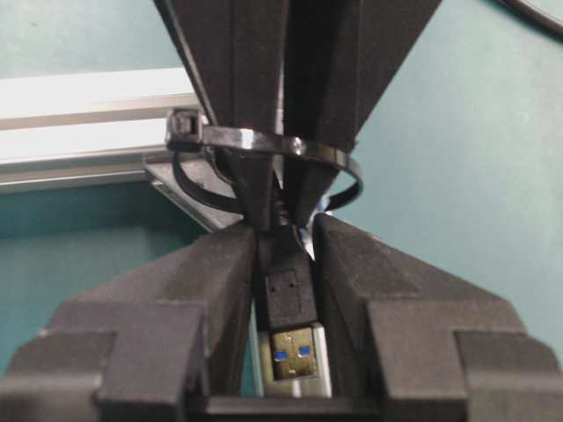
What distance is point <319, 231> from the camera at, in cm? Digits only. 13
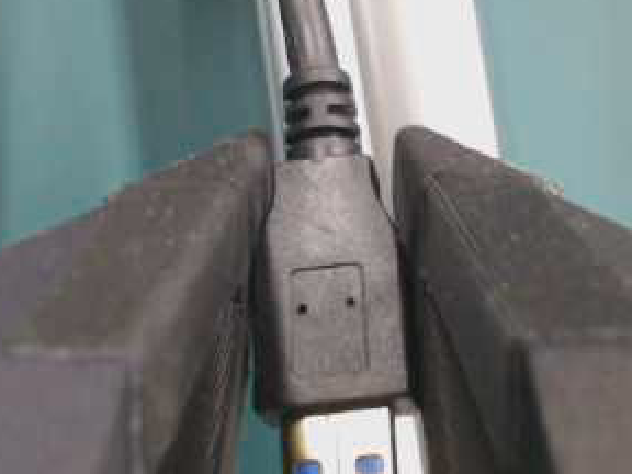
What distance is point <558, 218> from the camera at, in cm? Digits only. 12
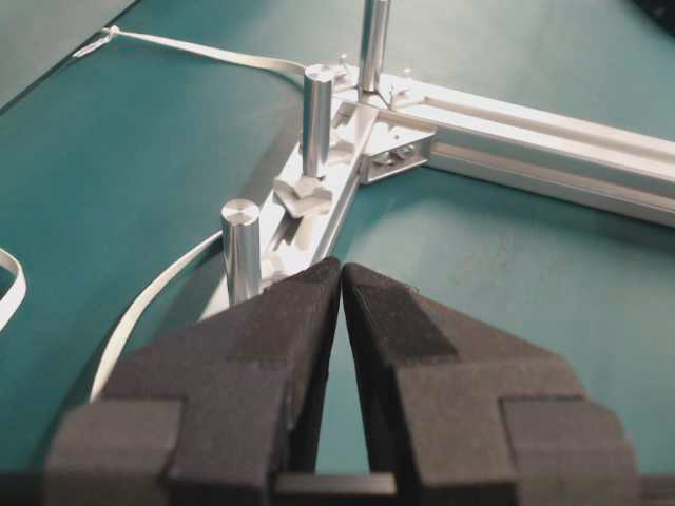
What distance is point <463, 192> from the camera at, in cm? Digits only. 34
